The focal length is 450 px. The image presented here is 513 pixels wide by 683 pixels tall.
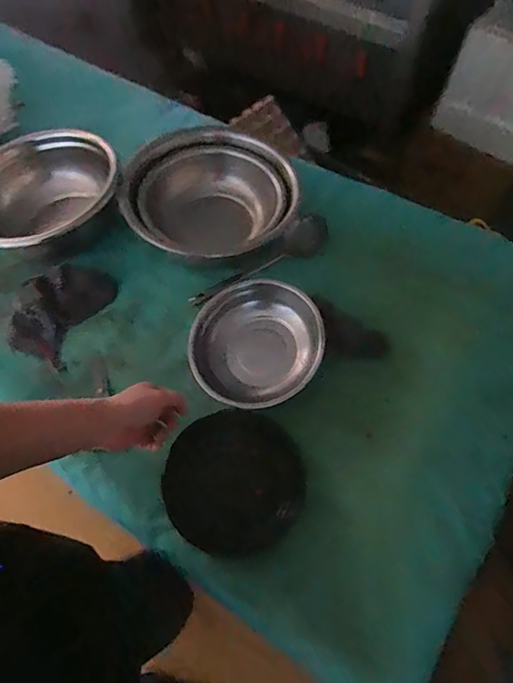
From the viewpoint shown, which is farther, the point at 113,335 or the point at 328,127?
the point at 328,127

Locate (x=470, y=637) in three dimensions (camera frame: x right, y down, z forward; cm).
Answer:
(73.2, 101.4, 153.6)

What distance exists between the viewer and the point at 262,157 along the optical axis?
0.94m

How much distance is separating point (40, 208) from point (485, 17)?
5.184 feet

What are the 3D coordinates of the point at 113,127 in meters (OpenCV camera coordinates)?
(-0.466, -0.701, 1.467)

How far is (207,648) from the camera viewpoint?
1.36 meters

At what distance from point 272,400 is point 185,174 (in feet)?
1.84

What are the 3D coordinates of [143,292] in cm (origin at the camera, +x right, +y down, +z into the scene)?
(-22.2, -9.7, 88.0)

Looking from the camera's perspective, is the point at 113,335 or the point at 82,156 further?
the point at 82,156

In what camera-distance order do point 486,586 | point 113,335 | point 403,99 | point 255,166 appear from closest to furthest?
point 113,335 → point 255,166 → point 486,586 → point 403,99

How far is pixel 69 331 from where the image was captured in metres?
0.83

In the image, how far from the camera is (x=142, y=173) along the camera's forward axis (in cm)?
95.1

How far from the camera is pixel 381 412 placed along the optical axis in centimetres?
76.0

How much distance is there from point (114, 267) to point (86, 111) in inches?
33.87

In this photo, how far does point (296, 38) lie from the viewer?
1.73 meters

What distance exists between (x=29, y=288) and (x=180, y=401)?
0.48 metres

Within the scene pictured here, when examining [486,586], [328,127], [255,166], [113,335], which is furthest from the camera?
[328,127]

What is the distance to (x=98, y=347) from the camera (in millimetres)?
831

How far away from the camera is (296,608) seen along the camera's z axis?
0.62 m

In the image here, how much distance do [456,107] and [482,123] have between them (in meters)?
0.12

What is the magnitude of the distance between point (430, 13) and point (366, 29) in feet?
0.72

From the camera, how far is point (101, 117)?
1.45 meters

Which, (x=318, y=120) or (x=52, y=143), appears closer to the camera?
(x=52, y=143)
